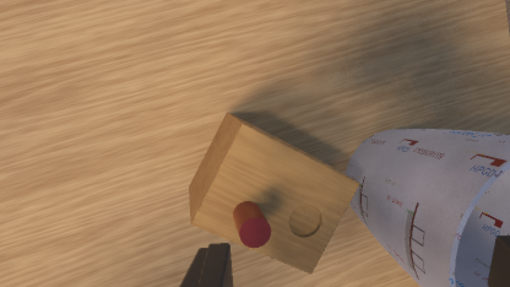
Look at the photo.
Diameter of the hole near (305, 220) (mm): 17
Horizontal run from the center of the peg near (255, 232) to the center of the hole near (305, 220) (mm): 30
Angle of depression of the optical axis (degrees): 77
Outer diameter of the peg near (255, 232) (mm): 14
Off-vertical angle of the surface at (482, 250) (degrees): 4
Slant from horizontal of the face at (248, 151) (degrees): 0
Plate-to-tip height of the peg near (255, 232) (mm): 24
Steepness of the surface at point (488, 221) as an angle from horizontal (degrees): 85
